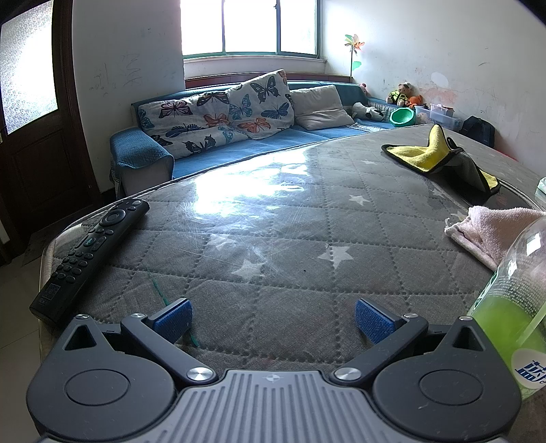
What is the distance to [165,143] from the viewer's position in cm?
132.6

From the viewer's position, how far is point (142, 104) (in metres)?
1.325

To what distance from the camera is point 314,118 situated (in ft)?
6.160

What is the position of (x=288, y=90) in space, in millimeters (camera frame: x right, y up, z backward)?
(52, 1205, -1770)

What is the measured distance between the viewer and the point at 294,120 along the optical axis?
6.289 feet

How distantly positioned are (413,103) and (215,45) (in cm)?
213.1

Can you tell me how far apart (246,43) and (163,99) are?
151.9 cm

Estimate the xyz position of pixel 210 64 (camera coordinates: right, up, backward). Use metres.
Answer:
(-0.705, 1.743, -1.971)

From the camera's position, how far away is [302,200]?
0.907 ft

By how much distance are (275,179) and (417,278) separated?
21.0 centimetres

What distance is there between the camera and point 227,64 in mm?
2084

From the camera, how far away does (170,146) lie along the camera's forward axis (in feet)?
4.324

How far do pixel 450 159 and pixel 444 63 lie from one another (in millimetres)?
2540

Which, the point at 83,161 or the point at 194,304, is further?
the point at 83,161

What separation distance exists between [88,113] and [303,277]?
1.826 metres

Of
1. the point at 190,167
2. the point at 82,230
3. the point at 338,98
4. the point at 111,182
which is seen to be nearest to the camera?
the point at 82,230

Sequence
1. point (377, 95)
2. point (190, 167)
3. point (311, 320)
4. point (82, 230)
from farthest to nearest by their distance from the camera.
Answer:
point (377, 95), point (190, 167), point (82, 230), point (311, 320)

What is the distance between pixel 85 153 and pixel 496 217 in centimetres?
193.8

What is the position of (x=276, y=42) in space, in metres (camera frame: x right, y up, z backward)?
(-0.069, 2.383, -2.349)

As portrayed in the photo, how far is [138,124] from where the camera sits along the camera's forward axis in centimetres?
133.6

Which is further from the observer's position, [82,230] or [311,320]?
[82,230]

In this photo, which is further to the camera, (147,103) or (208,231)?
(147,103)

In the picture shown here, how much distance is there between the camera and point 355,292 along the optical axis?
0.174 metres
